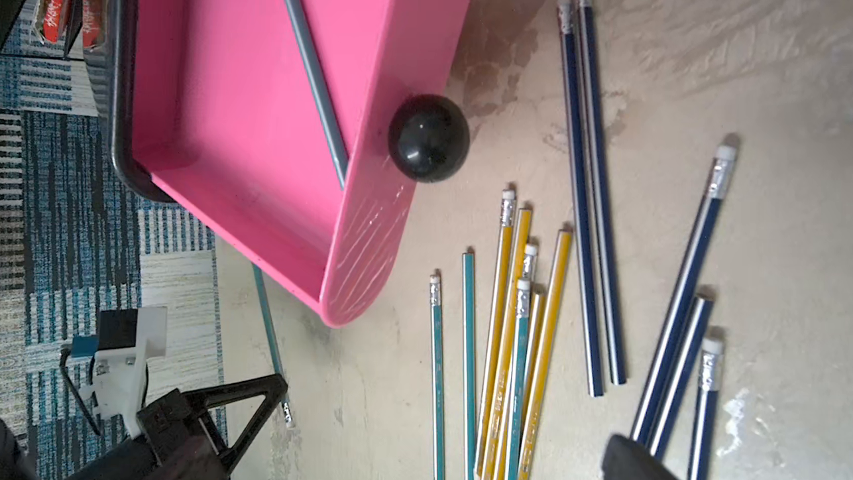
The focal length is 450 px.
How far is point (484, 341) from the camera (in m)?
0.287
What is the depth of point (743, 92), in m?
0.176
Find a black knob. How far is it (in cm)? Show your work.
Position in the image: (427, 147)
Edges: (388, 138), (469, 138)
Span in pixels = 469 − 388 = 81 px
Real span ≈ 3.0 cm
Distance = focal length × real span ÷ span in pixels = 450 × 3.0 ÷ 81 = 16.7 cm
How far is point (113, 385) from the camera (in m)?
0.311
